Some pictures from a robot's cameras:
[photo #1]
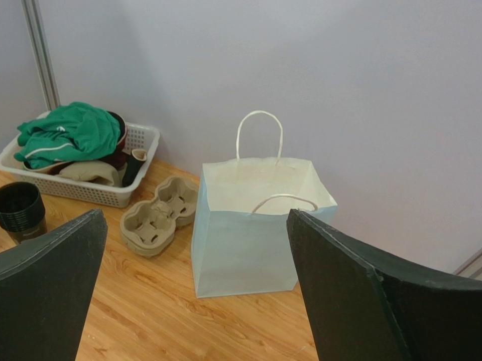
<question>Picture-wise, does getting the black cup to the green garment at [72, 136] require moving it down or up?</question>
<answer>up</answer>
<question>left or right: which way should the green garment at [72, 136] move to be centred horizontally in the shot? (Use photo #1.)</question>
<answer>right</answer>
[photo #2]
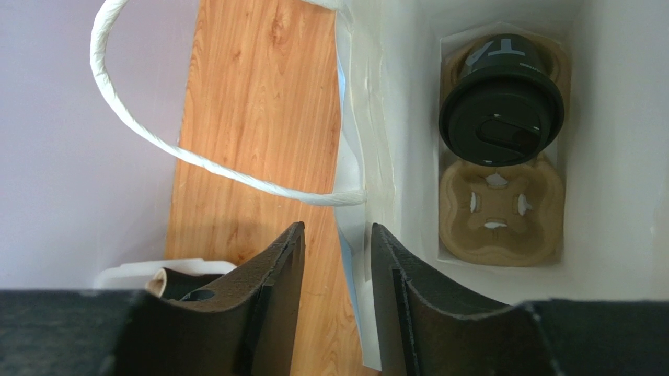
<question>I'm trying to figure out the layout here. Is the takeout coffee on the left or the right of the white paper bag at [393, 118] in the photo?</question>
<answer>right</answer>
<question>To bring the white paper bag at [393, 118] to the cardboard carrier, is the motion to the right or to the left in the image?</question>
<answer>right</answer>
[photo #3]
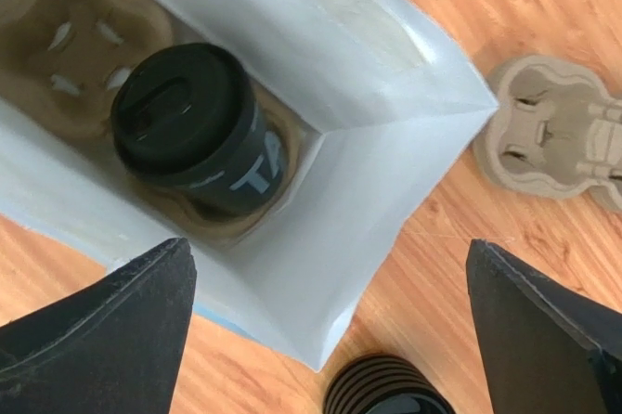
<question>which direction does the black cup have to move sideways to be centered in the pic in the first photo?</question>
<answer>right</answer>
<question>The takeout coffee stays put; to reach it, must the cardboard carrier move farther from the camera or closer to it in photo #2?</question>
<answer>closer</answer>
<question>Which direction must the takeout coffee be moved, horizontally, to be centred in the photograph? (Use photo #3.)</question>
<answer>right</answer>
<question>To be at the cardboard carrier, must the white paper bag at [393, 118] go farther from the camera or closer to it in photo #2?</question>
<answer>farther</answer>
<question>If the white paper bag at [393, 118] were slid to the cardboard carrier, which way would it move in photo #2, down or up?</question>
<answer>down</answer>
